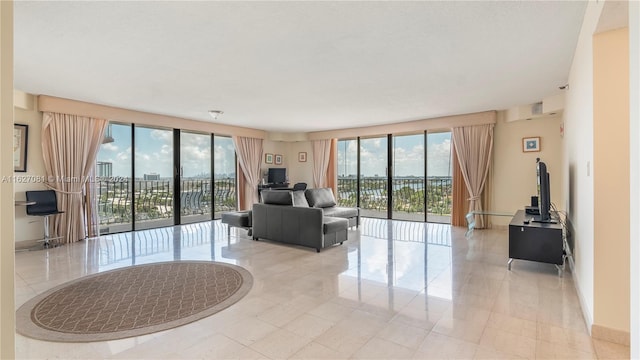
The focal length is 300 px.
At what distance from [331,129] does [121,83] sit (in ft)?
17.4

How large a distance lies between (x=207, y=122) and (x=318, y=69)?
4.49 metres

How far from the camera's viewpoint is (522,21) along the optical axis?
8.41 ft

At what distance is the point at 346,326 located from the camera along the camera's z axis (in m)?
2.35

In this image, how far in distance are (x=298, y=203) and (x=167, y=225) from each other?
3.31 meters

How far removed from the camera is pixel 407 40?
2.90 m

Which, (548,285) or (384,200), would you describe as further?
(384,200)

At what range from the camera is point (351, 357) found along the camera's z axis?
1952 millimetres

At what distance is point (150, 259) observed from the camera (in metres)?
4.16

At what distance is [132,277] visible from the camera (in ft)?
11.3

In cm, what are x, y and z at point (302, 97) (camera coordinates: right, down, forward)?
(-29, -135, 498)

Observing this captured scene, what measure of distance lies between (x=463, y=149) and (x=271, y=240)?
14.5 feet

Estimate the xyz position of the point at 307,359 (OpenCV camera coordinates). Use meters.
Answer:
(-0.08, 1.14, 1.93)

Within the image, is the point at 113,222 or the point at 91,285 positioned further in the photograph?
the point at 113,222

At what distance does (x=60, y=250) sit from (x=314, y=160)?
605 centimetres

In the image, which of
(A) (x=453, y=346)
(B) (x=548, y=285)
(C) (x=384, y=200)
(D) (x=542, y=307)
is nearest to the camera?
(A) (x=453, y=346)

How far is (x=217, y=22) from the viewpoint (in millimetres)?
2541

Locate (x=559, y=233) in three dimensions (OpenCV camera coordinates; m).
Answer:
(2.70, 0.60, 3.42)

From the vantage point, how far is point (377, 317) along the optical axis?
2.49m

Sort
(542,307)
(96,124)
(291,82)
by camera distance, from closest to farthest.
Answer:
1. (542,307)
2. (291,82)
3. (96,124)

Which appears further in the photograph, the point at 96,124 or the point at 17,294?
the point at 96,124

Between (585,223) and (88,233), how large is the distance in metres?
7.09

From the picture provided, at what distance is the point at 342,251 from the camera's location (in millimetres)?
4633
